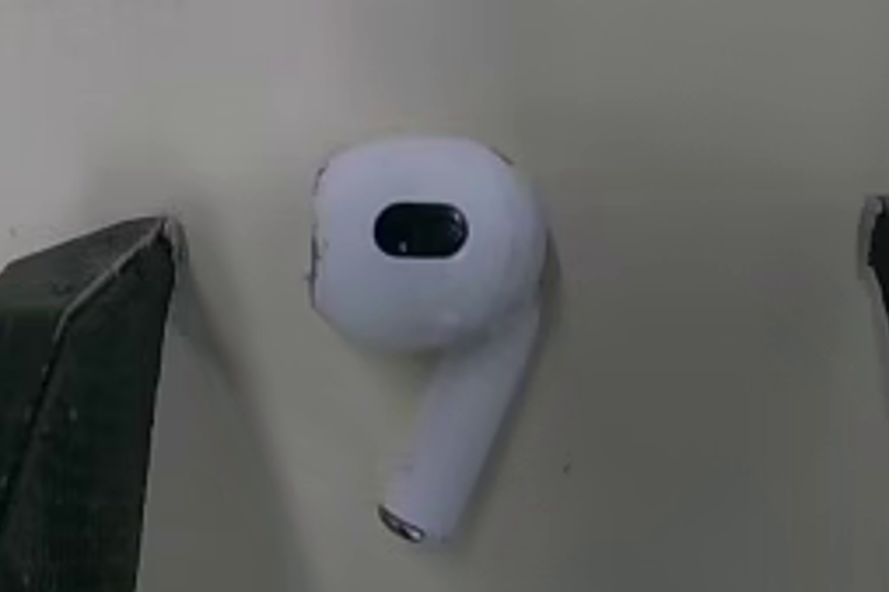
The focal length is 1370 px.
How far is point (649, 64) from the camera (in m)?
0.111
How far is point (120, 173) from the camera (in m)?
0.112
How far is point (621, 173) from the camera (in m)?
0.111
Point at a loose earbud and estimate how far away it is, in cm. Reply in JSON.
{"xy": [428, 246], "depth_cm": 10.4}
